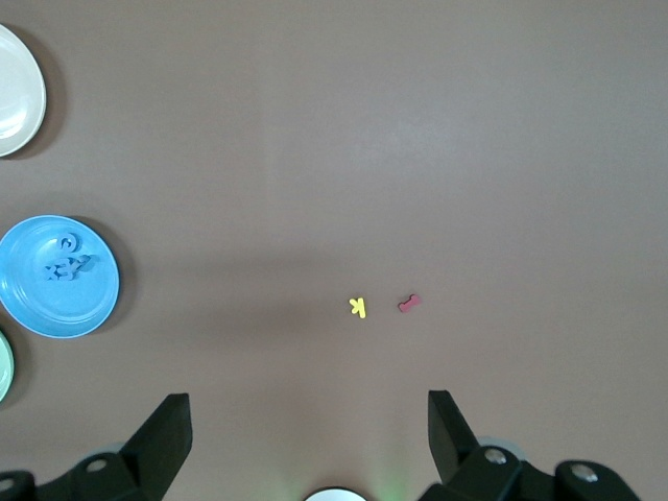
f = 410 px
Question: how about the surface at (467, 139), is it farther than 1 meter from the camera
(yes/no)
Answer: no

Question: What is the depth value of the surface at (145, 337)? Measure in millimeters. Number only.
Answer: 670

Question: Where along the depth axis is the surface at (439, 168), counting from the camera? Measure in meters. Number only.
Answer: 0.617

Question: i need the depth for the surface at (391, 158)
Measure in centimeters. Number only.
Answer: 61.6

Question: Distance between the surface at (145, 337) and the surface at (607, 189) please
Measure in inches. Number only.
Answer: 30.6

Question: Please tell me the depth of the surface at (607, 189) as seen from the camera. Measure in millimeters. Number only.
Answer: 617

